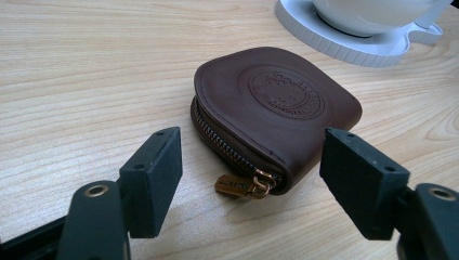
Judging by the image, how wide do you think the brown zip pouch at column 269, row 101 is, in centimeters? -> It's about 8.5 cm across.
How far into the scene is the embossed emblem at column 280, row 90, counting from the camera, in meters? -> Looks like 0.145 m.
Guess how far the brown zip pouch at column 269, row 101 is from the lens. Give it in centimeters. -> It's 13.5 cm away.
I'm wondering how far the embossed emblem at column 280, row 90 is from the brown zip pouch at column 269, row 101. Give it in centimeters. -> It's about 1.6 cm.
